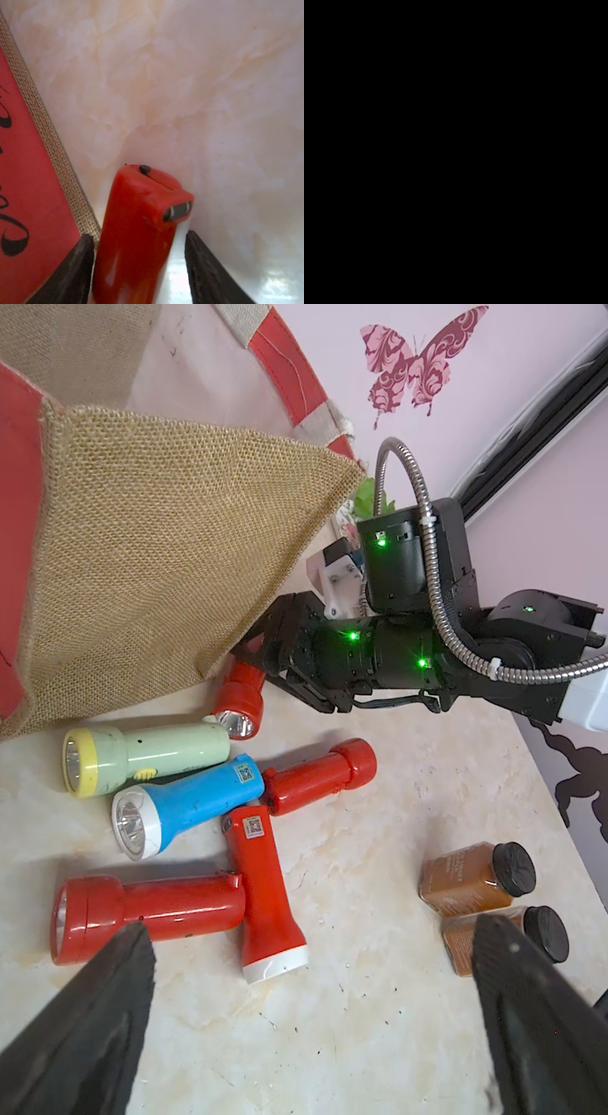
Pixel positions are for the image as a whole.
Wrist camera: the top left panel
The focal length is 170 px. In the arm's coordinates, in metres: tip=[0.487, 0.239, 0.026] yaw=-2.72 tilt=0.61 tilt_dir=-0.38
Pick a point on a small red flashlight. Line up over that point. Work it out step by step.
Small red flashlight: at (138, 223)
Where the gripper would land: (140, 243)
Gap right in the picture ≈ 0.009 m
Gap up in the picture ≈ 0.020 m
Picture right, in the arm's axes = (cos(yaw), sin(yaw)) = (cos(-2.72), sin(-2.72)) = (-0.912, -0.409)
Picture up, in the arm's axes = (-sin(yaw), cos(yaw)) = (0.409, -0.912)
Move = gap right × picture right + gap up × picture up = 0.009 × (-0.912, -0.409) + 0.020 × (0.409, -0.912) = (0.000, -0.022) m
Target = tip + move = (0.487, 0.239) + (0.000, -0.022) = (0.487, 0.217) m
Distance to move = √(0.000² + (-0.022)²) = 0.022 m
Already lined up (within 0.02 m)? 0.022 ≥ 0.02, so no
